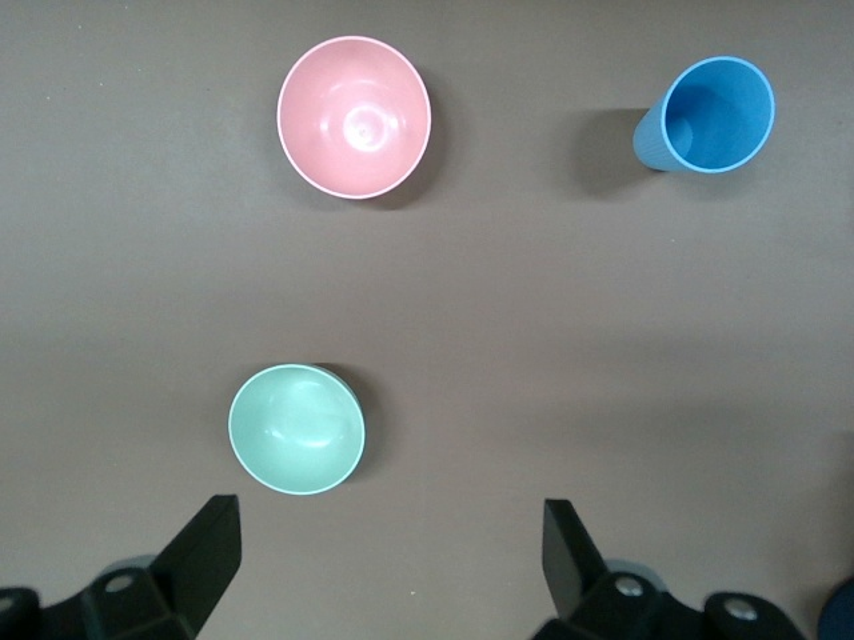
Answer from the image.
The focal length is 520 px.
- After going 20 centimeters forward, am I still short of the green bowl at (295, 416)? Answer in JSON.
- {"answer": true}
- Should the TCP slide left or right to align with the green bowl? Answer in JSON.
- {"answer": "left"}
